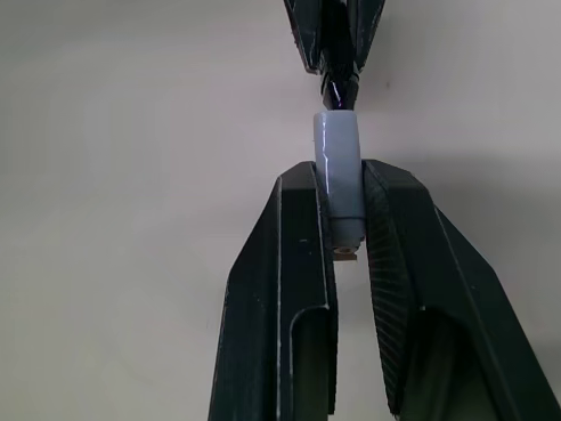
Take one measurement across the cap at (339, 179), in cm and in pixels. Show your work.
Actual span ≈ 3.1 cm
Opposite edges: (333, 110), (346, 253)
Span in the image = √((346 − 333)² + (253 − 110)²) = 144 px
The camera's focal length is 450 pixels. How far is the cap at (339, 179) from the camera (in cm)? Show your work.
Distance from the camera = focal length × actual span ÷ span in the image = 450 × 3.1 ÷ 144 = 9.7 cm
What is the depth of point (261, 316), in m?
0.06
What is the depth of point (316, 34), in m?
0.13
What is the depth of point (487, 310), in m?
0.06
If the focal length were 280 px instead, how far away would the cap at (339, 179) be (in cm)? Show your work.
Distance from the camera = focal length × actual span ÷ span in the image = 280 × 3.1 ÷ 144 = 6.0 cm
